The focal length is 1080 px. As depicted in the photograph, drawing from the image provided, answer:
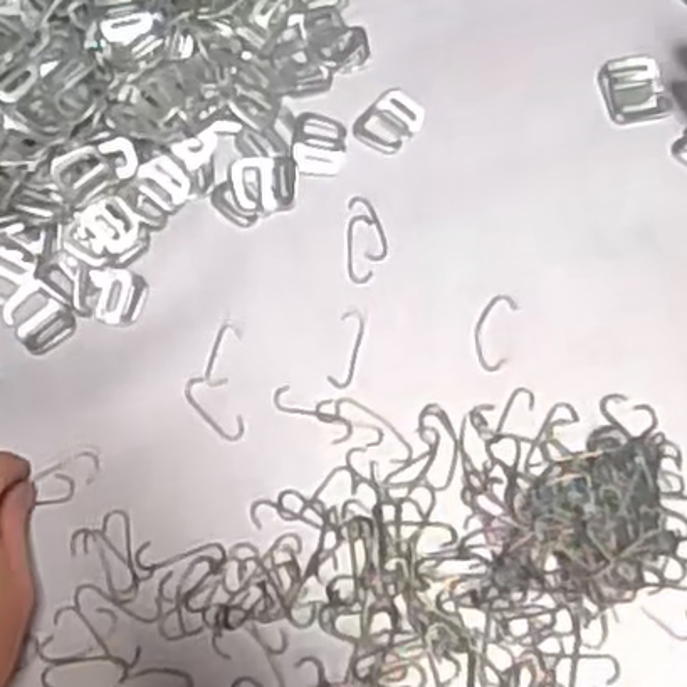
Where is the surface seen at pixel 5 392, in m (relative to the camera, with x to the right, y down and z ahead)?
(-0.151, 0.022, 0.479)

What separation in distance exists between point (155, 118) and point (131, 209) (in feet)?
0.154

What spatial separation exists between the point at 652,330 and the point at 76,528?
0.278m

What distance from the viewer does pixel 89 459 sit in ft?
1.559

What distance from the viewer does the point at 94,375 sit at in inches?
19.16

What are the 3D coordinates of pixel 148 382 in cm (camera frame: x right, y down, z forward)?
(-8.8, 1.7, 48.9)

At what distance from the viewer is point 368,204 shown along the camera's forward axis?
52.6cm

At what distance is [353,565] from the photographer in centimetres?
47.6

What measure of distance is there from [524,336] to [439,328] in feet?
0.132

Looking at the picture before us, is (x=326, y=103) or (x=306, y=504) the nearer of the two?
(x=306, y=504)

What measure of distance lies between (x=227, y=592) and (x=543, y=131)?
272 millimetres

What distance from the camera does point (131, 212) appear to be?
49.9 centimetres

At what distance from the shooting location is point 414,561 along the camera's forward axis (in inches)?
18.82

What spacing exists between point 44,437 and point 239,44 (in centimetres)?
21.5

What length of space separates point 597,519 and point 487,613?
6.2 centimetres

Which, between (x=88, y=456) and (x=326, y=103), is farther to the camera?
(x=326, y=103)

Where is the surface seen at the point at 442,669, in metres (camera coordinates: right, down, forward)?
(0.040, 0.132, 0.466)

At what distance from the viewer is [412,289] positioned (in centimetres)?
51.6

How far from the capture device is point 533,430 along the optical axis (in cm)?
50.1

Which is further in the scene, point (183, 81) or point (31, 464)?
point (183, 81)

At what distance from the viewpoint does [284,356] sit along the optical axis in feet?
1.640
